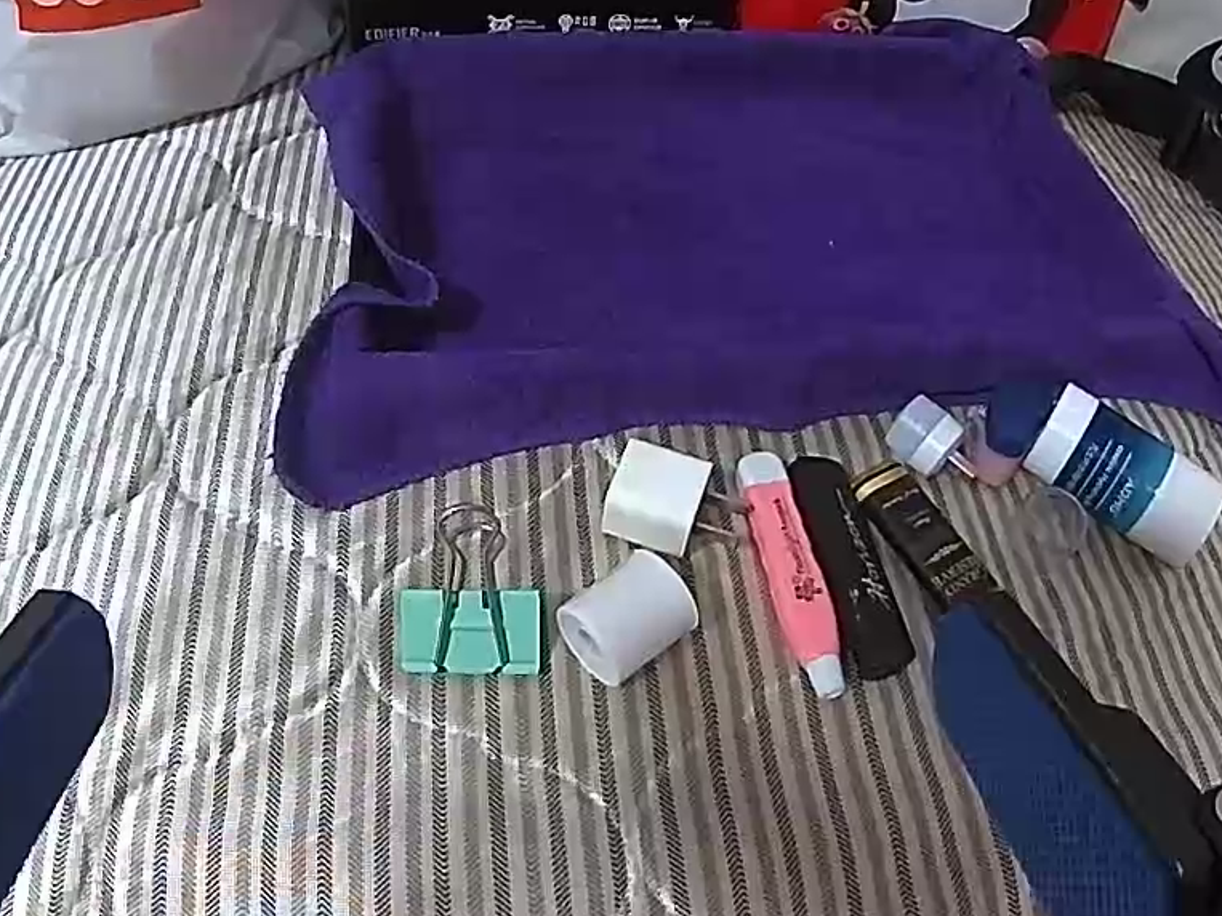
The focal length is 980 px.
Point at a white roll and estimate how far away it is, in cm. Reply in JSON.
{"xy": [635, 610], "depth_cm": 26.8}
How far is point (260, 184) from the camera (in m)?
0.443
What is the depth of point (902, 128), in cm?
46.5
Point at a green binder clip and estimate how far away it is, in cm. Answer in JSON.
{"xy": [465, 633], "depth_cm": 27.9}
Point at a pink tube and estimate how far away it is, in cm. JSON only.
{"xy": [795, 582], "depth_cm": 28.7}
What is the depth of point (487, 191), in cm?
42.7
